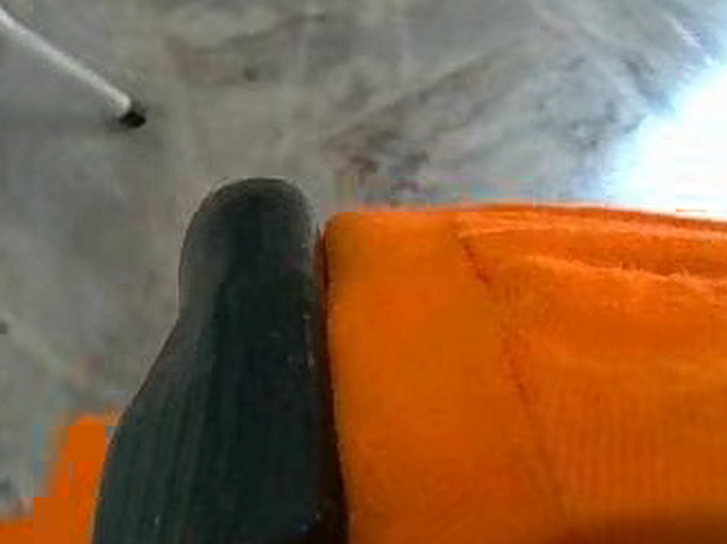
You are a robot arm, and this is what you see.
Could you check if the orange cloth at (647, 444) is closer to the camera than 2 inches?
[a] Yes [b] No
[b]

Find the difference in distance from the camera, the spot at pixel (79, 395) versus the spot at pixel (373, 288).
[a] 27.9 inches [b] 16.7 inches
[a]

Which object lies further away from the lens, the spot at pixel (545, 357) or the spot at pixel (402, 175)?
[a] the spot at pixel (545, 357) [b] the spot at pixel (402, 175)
[b]

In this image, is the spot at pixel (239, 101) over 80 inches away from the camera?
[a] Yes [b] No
[b]

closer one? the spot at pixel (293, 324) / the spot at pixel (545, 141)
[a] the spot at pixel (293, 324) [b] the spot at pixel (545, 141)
[a]

